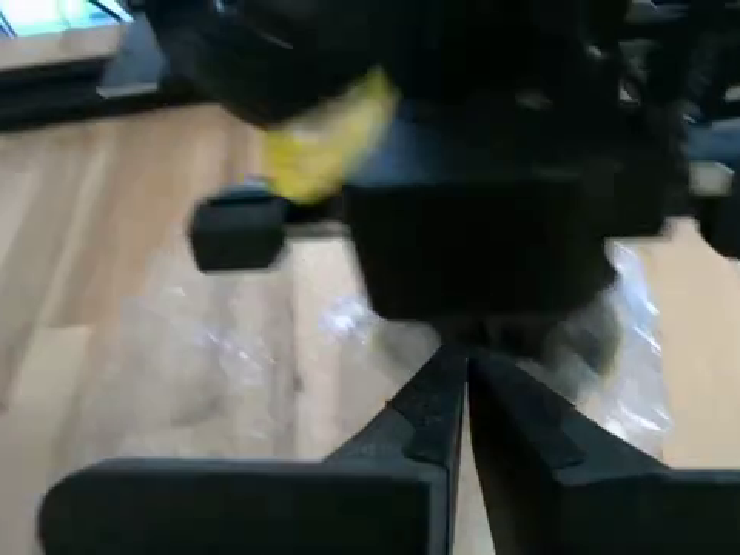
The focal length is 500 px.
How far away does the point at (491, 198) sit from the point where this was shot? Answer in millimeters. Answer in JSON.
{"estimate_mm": 83}
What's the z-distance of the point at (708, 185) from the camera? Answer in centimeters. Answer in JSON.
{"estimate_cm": 11.8}
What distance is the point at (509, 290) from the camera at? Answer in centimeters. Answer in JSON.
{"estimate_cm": 9.1}
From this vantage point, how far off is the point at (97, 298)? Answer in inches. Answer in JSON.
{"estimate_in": 13.8}
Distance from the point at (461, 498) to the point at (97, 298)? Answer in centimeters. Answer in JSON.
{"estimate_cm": 26.9}
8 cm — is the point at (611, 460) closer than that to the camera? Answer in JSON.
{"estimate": true}
